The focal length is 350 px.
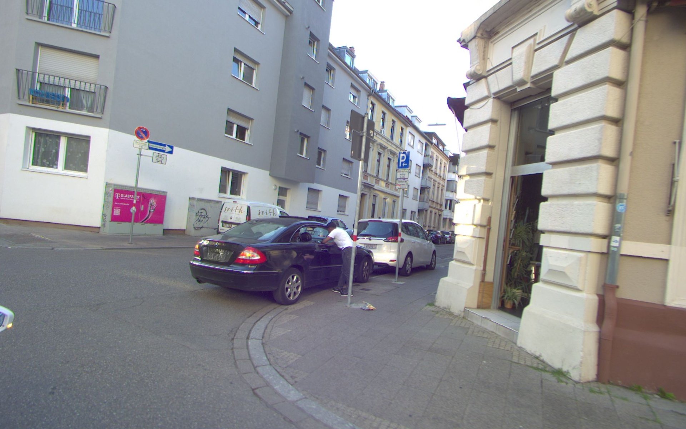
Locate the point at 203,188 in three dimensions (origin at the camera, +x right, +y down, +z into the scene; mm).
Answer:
(-6184, -1479, 15401)

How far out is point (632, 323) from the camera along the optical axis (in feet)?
12.2

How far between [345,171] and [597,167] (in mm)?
23495

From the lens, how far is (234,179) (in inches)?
794

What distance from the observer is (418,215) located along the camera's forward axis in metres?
45.5

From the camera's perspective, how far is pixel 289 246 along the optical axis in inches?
237

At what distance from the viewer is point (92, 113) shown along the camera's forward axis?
473 inches

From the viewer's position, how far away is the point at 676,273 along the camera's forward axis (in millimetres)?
3633

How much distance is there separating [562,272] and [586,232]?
0.53 m

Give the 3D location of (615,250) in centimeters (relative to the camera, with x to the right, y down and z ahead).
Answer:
(293, 27, 381)

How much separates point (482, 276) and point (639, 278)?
83.5 inches

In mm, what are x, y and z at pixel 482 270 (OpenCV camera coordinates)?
(2244, 716, 5716)

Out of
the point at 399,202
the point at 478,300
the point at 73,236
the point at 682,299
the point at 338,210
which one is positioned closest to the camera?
the point at 682,299

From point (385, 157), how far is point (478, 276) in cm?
2832

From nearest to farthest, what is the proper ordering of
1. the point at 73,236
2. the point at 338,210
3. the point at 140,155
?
the point at 73,236 < the point at 140,155 < the point at 338,210

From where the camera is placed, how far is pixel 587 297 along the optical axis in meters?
3.87

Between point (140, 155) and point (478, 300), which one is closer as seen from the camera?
point (478, 300)

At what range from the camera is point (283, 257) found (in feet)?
19.1

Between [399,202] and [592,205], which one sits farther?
[399,202]

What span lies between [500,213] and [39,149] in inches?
560

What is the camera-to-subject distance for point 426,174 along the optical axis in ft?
150

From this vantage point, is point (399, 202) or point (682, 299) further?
point (399, 202)

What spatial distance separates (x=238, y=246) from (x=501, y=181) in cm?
431
